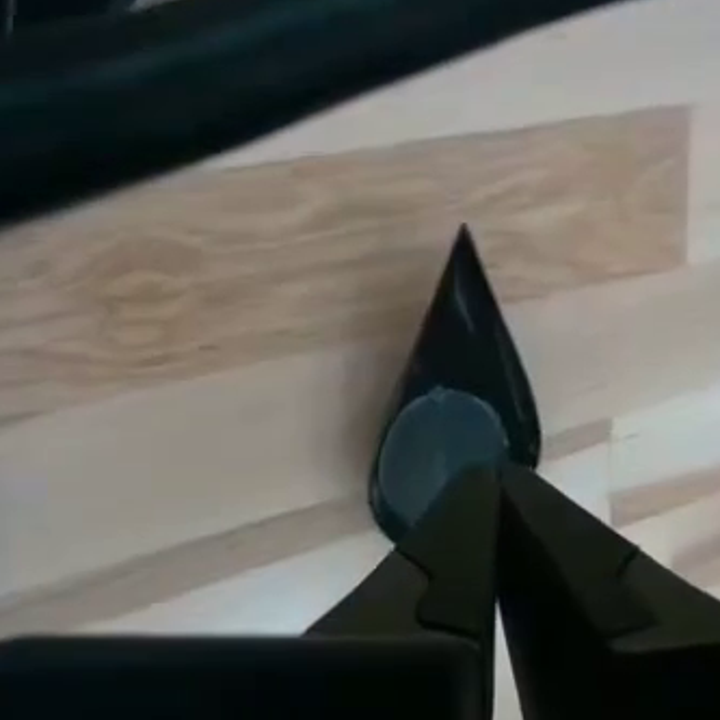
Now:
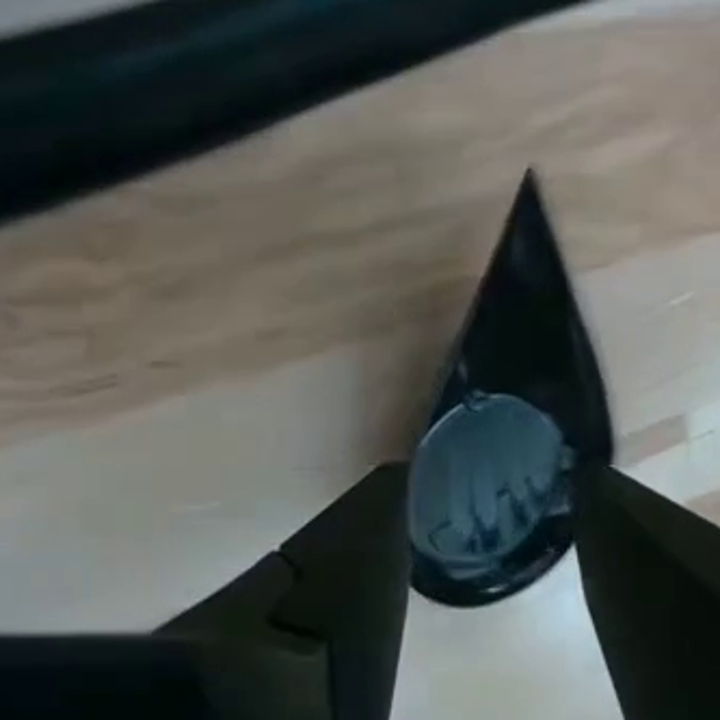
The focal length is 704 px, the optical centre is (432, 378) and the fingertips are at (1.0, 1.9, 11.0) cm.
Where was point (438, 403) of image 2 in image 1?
[403, 394]
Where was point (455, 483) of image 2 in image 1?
[419, 455]
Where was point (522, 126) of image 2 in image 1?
[470, 195]
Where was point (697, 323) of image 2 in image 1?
[615, 346]
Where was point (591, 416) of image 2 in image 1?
[520, 416]
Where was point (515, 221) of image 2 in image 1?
[453, 263]
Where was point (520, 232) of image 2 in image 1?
[457, 271]
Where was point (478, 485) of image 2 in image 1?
[437, 459]
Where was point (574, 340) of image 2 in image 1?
[502, 355]
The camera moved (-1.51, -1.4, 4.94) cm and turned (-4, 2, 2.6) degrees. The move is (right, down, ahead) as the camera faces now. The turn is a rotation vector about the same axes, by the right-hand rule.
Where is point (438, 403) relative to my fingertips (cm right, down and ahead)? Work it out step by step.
Match in image 1: (403, 394)
Lens distortion: small
Without the rotation = (403, 394) rotated by (4, -2, -2.6) degrees = (378, 347)
Shift in x = 378 − 438 = -60 px
Pixels from centre = 378 − 432 = -54 px
Depth = (focal length × move right − pixels from centre × move ahead) / shift = (704 × (-1.51) − (-54) × 4.94) / (-60) = (-1063.04 − (-266.76)) / (-60) = -796.28 / (-60) = 13.3 cm
Right of the camera = (x − centre x) × depth / focal length = (438 − 432) × 13.3 / 704 = 0.1 cm
Down from the camera = (y − centre y) × depth / focal length = (403 − 378) × 13.3 / 704 = 0.5 cm
Offset = (right, down, depth) − fingertips = (0.1, 0.5, 13.3) − (1.0, 1.9, 11.0) = (-0.9, -1.4, 2.3) cm
Between the fingers? no
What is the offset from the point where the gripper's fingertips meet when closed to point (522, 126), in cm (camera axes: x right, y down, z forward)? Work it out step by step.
Match in image 1: (470, 195)
Lens distortion: small
Without the rotation = (470, 195) rotated by (4, -2, -2.6) degrees = (436, 141)
Shift in x = 436 − 522 = -86 px
Pixels from centre = 436 − 432 = 4 px
Depth = (focal length × move right − pixels from centre × move ahead) / shift = (704 × (-1.51) − 4 × 4.94) / (-86) = (-1063.04 − 19.76) / (-86) = -1082.8 / (-86) = 12.6 cm
Right of the camera = (x − centre x) × depth / focal length = (522 − 432) × 12.6 / 704 = 1.6 cm
Down from the camera = (y − centre y) × depth / focal length = (126 − 378) × 12.6 / 704 = -4.5 cm
Offset = (right, down, depth) − fingertips = (1.6, -4.5, 12.6) − (1.0, 1.9, 11.0) = (0.6, -6.4, 1.6) cm
Between the fingers? no
